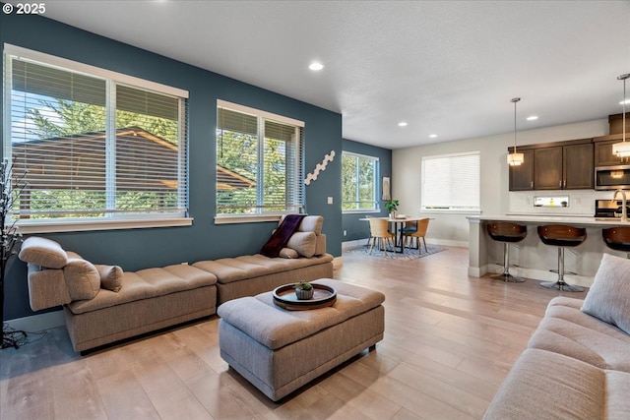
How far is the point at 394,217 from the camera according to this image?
22.5 feet

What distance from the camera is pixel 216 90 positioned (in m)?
3.90

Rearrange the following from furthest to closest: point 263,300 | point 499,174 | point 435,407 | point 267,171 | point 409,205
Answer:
point 409,205, point 499,174, point 267,171, point 263,300, point 435,407

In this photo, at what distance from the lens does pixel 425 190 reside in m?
8.62

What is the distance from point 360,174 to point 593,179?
15.8ft

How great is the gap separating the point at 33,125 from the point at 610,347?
174 inches

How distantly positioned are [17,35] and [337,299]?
138 inches

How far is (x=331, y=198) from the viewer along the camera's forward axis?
17.8 feet

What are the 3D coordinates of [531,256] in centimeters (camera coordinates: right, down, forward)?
(326, 70, 457)

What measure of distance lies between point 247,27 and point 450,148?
21.9ft

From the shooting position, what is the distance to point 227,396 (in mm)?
1808

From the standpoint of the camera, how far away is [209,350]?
2.38 m

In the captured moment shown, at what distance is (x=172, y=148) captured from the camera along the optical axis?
3.58m

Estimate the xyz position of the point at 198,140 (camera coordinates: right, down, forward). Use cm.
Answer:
(-143, -85, 371)

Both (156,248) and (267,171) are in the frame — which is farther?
(267,171)

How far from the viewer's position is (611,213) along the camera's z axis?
557 centimetres

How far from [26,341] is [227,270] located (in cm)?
167

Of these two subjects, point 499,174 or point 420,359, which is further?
point 499,174

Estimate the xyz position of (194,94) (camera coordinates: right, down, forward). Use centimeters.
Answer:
(-147, -140, 370)

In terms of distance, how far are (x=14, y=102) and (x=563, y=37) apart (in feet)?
16.8

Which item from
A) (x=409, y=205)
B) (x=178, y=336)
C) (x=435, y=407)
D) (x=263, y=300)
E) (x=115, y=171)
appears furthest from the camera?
(x=409, y=205)

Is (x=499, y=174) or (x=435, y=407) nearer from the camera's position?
(x=435, y=407)

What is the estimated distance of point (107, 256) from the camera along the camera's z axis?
10.0 ft
